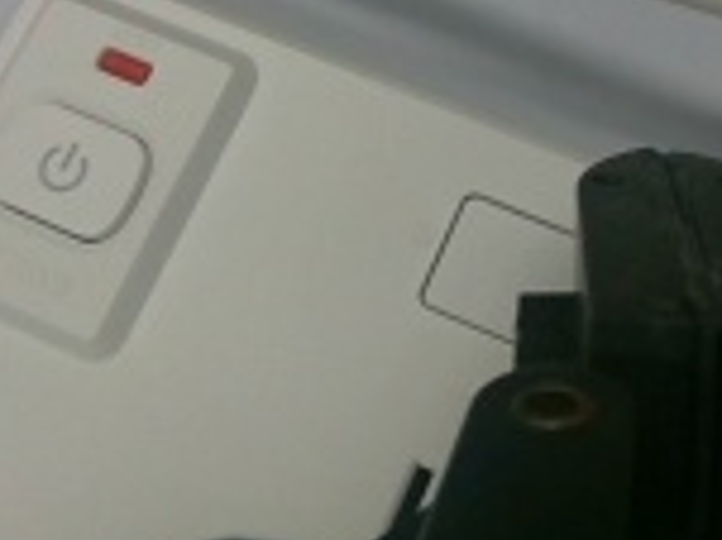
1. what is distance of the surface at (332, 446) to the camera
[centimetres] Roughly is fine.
about 12 centimetres
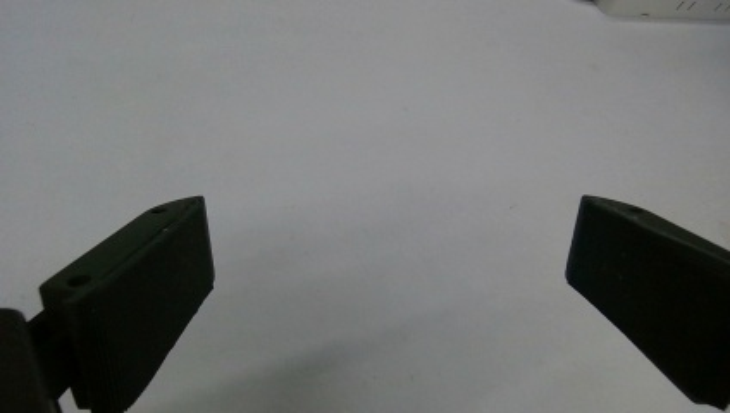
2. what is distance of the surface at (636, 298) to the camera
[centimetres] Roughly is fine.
about 8 centimetres
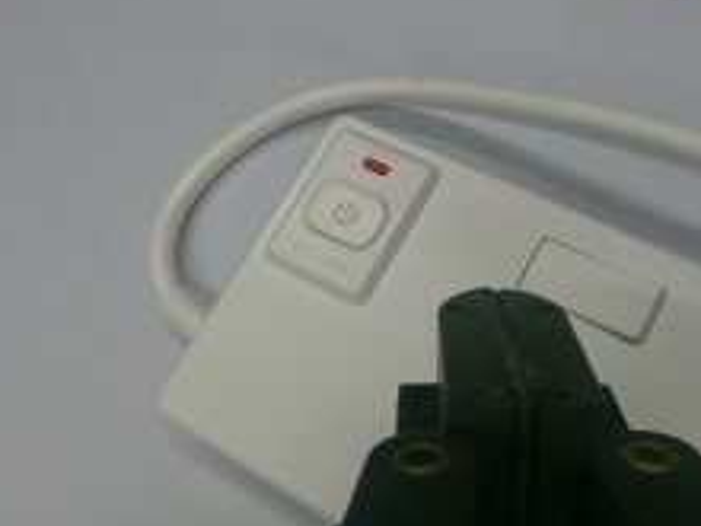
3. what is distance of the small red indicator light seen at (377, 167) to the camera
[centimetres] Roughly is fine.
about 17 centimetres
